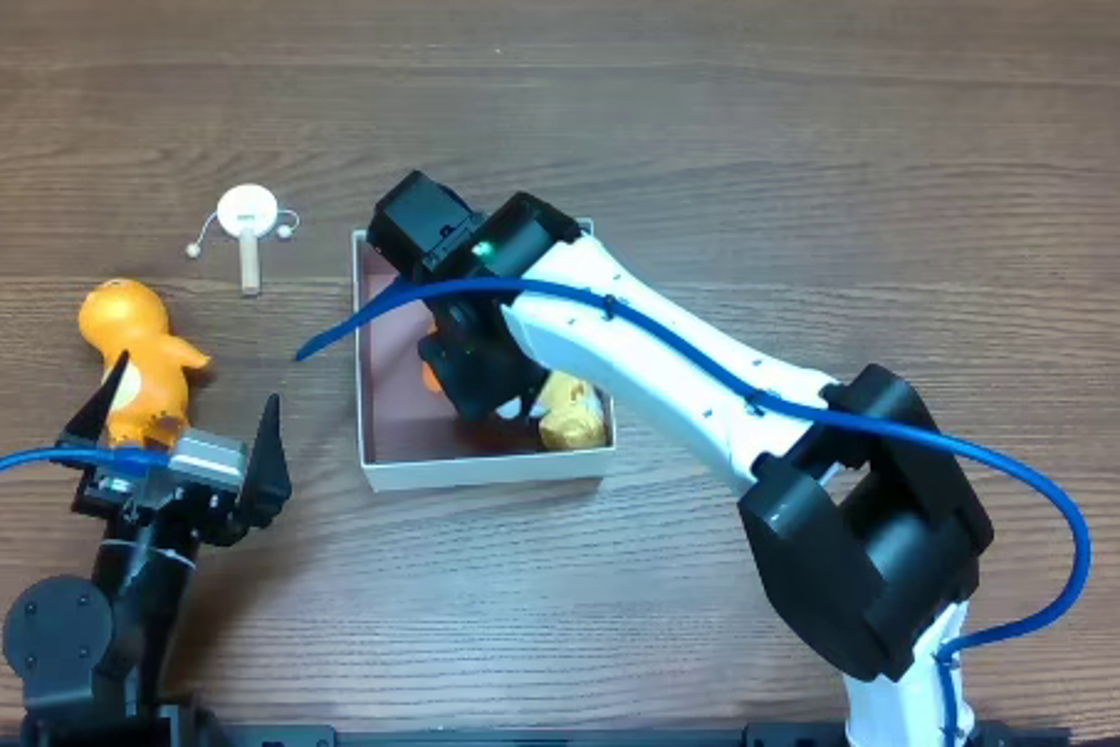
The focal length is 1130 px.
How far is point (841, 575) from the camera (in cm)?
47.7
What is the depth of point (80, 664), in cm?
57.8
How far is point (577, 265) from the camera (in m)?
0.586
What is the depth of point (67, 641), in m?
0.582
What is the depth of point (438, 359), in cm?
78.1
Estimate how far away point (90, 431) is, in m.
0.679
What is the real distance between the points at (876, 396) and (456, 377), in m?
0.357
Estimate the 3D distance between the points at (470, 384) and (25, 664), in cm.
32.4
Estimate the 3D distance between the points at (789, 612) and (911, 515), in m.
0.073
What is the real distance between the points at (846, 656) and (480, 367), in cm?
31.5
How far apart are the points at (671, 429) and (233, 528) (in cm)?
30.0
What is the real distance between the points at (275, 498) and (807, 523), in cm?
37.2
